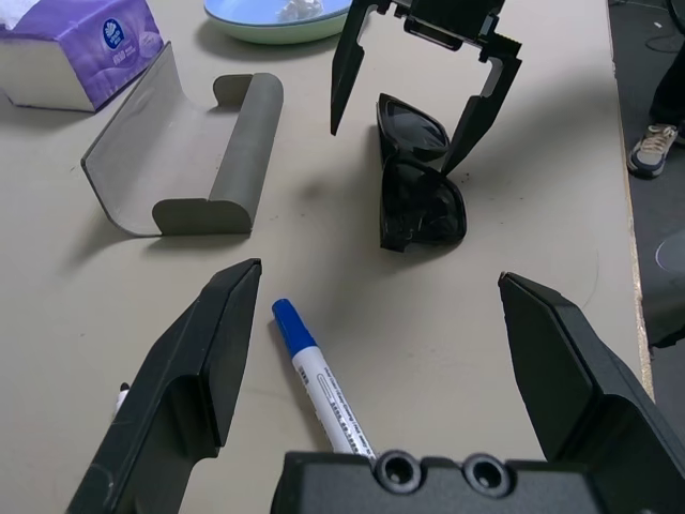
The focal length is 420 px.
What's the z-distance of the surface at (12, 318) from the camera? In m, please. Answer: 0.231
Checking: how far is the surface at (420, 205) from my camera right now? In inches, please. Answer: 9.8
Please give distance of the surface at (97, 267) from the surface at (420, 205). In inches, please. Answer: 7.7
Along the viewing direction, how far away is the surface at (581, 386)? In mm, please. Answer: 82
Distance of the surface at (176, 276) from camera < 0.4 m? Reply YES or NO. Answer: YES.
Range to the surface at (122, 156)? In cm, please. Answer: 26.1
